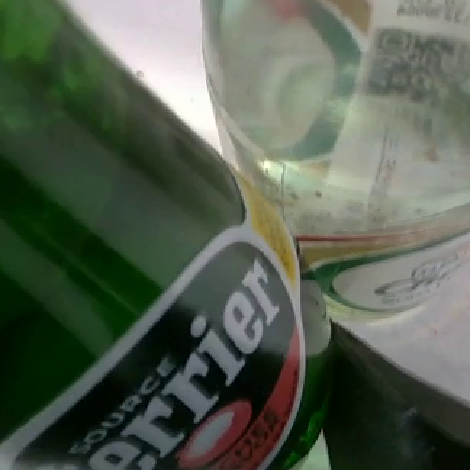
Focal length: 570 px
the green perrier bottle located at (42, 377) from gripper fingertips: 9 centimeters
